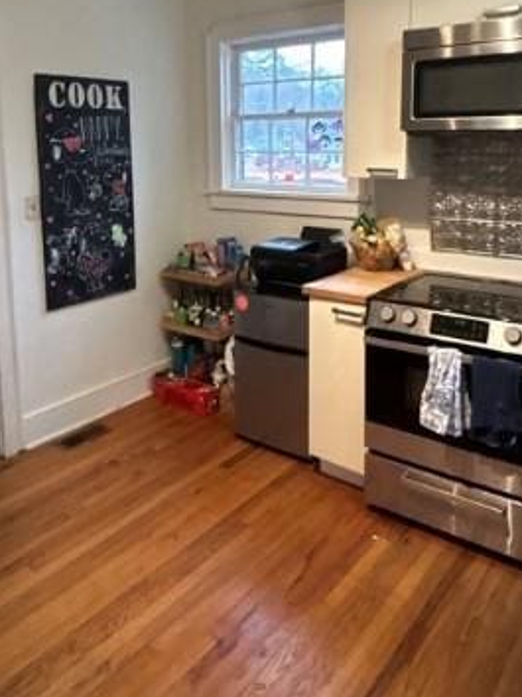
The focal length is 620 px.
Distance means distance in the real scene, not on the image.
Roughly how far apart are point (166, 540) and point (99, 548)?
252 millimetres

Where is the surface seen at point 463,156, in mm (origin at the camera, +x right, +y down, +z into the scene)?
(912, -886, 2702)

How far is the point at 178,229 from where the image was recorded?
12.7 ft

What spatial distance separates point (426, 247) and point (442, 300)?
592mm

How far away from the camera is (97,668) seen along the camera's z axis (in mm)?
2049

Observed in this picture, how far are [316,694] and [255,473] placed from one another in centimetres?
116

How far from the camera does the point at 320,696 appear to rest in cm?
197

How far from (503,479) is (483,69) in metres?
1.50

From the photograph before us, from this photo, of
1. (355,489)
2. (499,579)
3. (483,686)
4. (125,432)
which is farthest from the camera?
(125,432)

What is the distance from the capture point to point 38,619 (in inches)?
87.7

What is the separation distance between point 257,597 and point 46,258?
1874 mm

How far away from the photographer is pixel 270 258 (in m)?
2.91

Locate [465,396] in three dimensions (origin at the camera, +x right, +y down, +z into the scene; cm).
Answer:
(72, 14, 229)

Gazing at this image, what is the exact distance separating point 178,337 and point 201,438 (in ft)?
2.62

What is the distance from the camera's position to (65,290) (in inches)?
129

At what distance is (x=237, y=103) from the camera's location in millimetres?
3561

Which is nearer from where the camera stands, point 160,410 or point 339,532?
point 339,532

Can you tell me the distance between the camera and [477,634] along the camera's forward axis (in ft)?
7.12

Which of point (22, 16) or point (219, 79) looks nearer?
point (22, 16)

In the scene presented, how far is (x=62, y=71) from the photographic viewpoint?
2.93m

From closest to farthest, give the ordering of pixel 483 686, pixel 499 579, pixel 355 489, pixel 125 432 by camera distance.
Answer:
pixel 483 686 → pixel 499 579 → pixel 355 489 → pixel 125 432

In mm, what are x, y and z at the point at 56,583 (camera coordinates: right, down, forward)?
(-722, 781, 2377)

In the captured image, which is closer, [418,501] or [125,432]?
[418,501]
